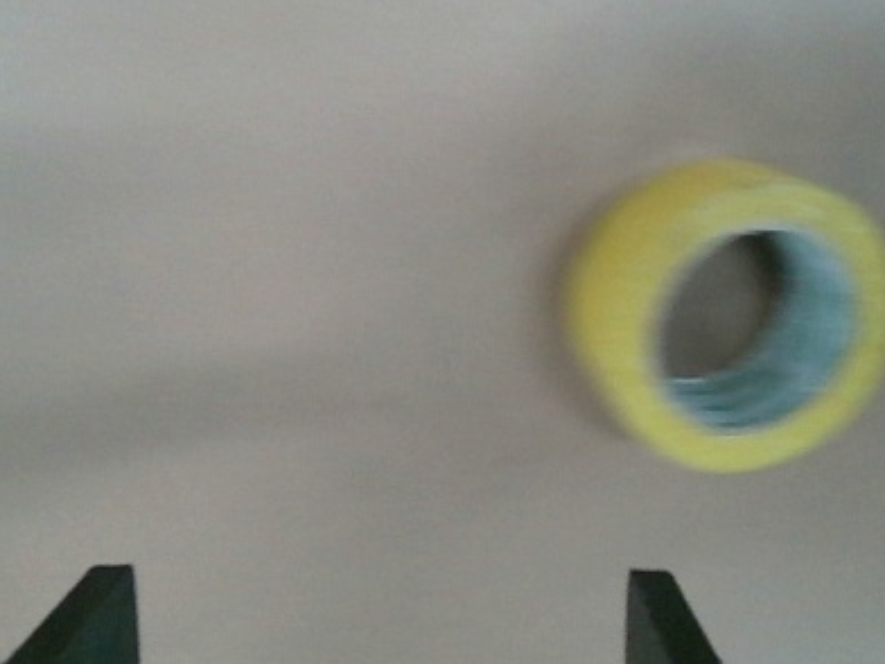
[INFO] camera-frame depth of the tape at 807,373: 34.0 cm
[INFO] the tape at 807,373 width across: 12.8 cm
